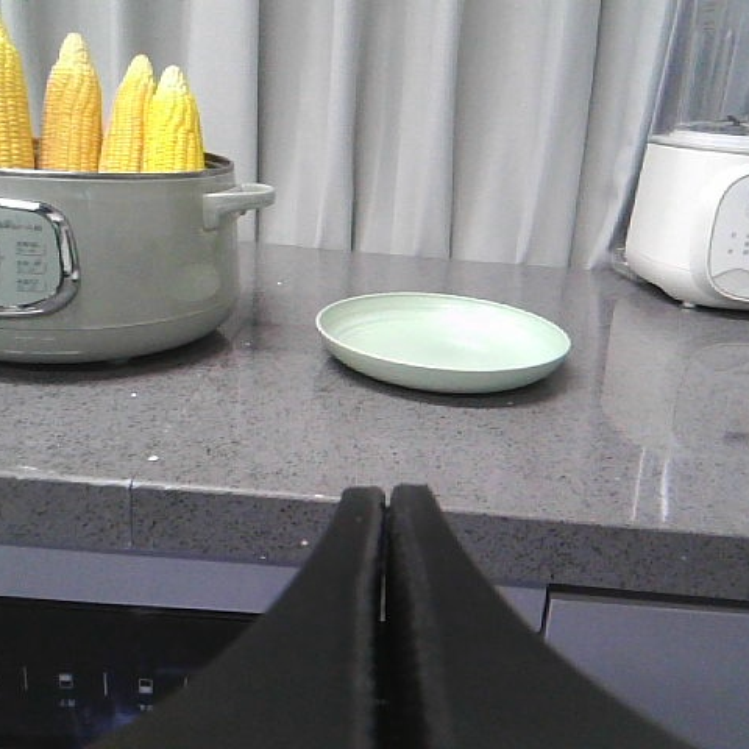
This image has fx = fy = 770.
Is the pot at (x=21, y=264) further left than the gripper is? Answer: yes
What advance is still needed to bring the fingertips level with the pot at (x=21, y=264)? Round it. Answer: approx. 37 centimetres
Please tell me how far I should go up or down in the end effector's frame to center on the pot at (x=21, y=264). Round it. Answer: down 5 centimetres
